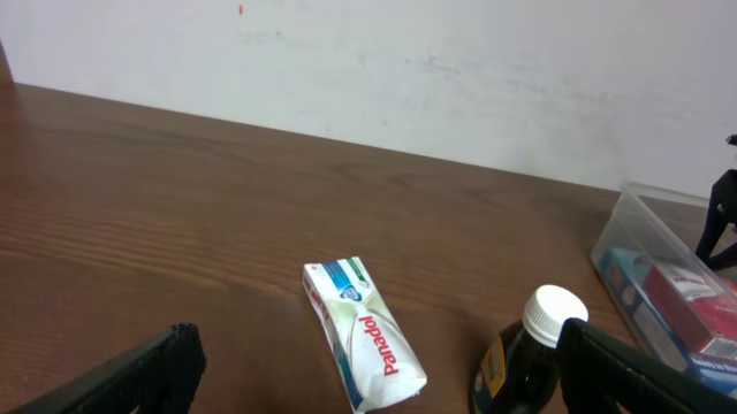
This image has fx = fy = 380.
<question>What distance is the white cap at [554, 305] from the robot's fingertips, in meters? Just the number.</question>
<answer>0.152</answer>
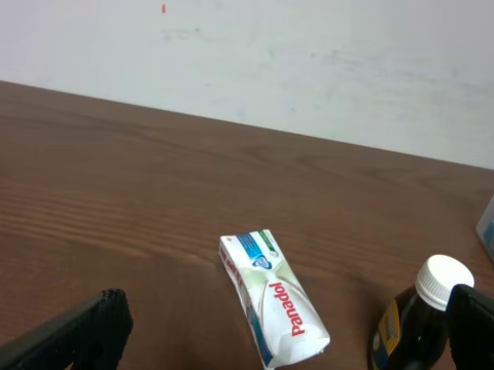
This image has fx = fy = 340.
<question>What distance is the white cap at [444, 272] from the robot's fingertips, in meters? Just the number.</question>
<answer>0.152</answer>
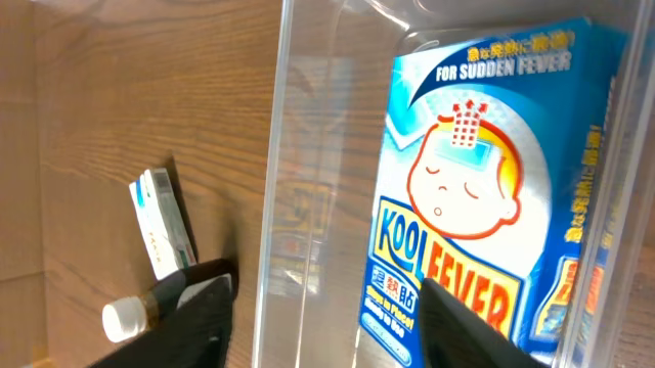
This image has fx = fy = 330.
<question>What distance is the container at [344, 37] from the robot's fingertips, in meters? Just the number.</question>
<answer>0.203</answer>
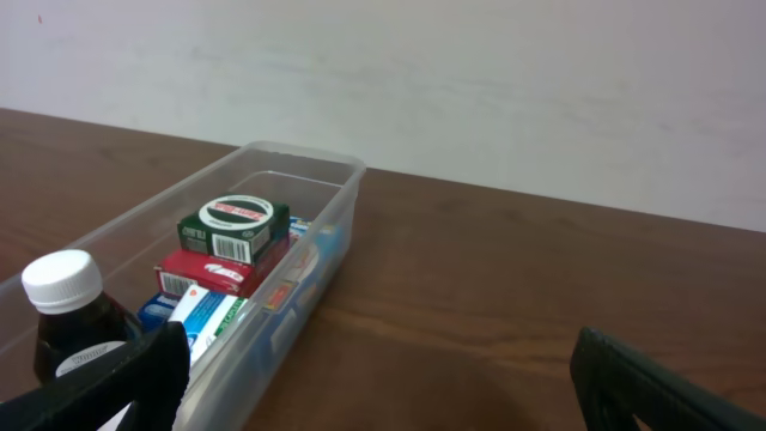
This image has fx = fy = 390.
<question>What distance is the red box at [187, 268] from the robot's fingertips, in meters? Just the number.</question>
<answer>0.227</answer>
